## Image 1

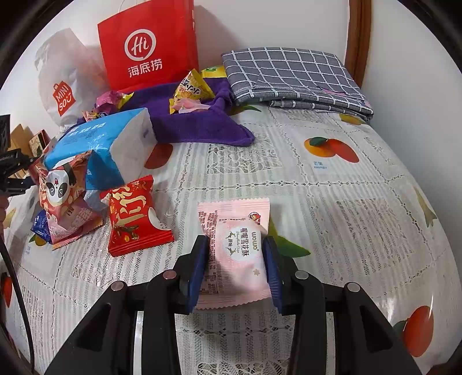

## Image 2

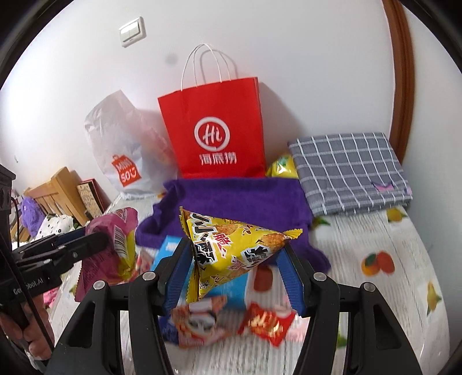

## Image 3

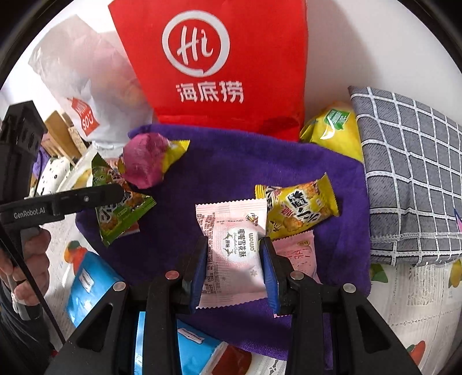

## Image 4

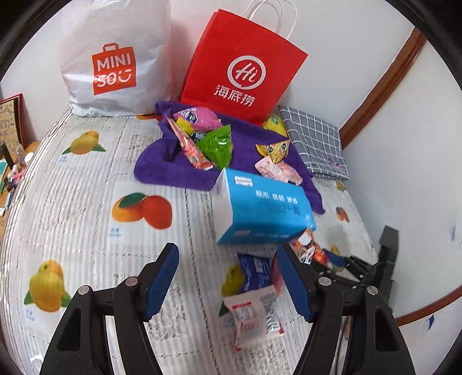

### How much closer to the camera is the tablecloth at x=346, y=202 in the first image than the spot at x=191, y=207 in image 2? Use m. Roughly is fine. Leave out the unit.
0.28

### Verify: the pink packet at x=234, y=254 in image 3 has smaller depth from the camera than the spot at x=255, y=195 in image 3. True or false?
true

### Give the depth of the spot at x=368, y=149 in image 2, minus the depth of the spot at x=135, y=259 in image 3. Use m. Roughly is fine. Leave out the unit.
0.21

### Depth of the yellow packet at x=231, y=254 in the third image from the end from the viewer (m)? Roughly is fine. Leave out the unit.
0.10

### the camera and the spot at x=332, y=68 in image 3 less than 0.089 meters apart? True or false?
false

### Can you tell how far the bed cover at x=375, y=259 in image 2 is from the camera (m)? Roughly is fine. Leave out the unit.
0.23

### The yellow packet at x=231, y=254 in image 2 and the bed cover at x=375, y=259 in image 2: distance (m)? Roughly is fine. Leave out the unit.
0.31

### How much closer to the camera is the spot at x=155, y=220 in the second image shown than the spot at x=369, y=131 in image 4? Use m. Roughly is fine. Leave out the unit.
0.16

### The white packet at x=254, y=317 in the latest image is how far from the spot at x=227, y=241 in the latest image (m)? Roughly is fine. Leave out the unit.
0.10

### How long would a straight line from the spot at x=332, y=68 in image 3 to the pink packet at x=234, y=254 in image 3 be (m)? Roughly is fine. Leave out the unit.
0.28

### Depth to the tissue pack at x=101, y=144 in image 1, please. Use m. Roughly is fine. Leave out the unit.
0.13

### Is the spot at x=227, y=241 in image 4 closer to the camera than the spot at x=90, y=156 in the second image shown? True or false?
true

